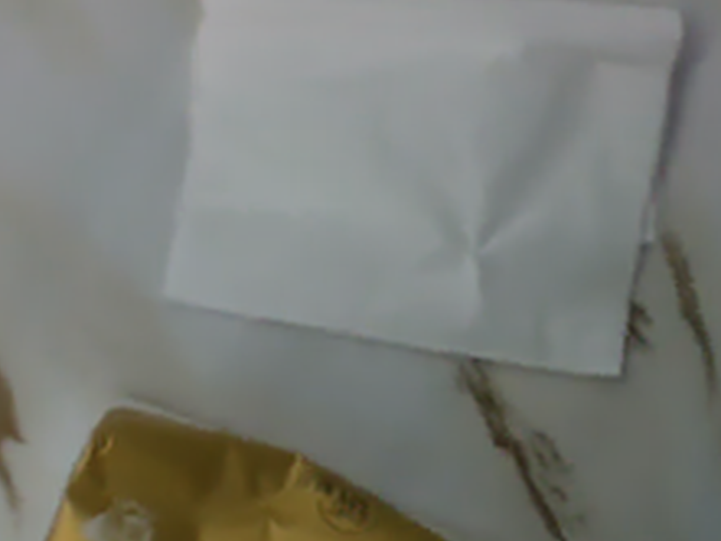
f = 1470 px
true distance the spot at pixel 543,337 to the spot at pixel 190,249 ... 10.2 cm
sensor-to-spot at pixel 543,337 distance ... 41.5 cm
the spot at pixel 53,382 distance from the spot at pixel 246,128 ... 9.1 cm
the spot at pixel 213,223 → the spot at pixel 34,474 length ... 8.9 cm
